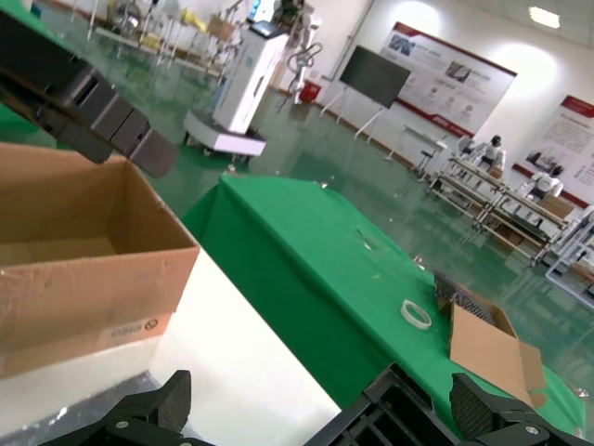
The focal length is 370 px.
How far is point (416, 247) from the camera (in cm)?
379.6
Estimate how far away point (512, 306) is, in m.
3.73
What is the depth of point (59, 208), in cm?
56.1
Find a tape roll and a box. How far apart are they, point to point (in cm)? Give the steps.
Tape roll: at (423, 324), depth ≈ 97.2 cm
Box: at (97, 259), depth ≈ 35.6 cm
Difference across the image ≈ 58.1 cm
Depth difference = 97.2 - 35.6 = 61.6 cm
Straight-line distance = √(difference across the image² + depth difference²) = √(58.1² + 61.6²) = 84.7 cm
